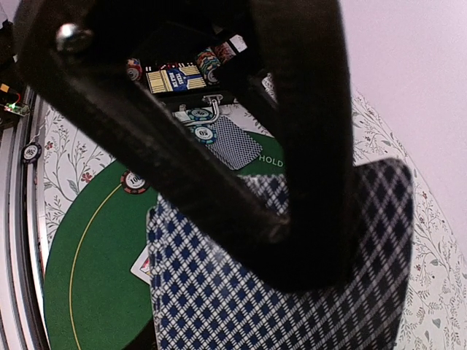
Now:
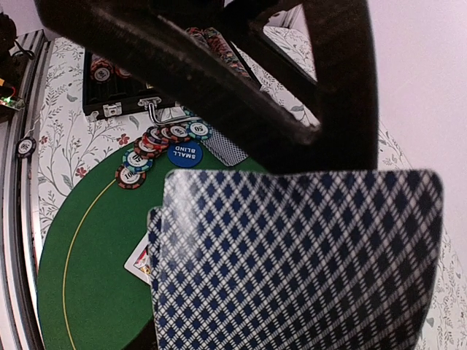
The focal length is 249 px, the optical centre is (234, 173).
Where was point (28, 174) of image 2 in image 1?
[33, 179]
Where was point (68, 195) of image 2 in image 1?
[74, 200]
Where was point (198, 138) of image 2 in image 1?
[203, 142]
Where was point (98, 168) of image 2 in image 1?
[104, 173]
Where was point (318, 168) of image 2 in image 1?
moved
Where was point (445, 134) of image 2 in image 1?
[449, 134]
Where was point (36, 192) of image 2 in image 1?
[42, 198]
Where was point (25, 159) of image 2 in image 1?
[30, 164]
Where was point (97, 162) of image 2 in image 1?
[102, 167]
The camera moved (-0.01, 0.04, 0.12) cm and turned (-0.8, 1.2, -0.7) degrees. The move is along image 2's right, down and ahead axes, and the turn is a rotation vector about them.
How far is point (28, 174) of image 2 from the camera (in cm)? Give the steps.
In image 1: (33, 179)
Lens distortion: too large to triangulate
Depth by eye ≈ 26.7 cm
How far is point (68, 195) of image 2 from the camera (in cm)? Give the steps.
In image 1: (74, 200)
Lens distortion: too large to triangulate
Depth by eye ≈ 26.2 cm
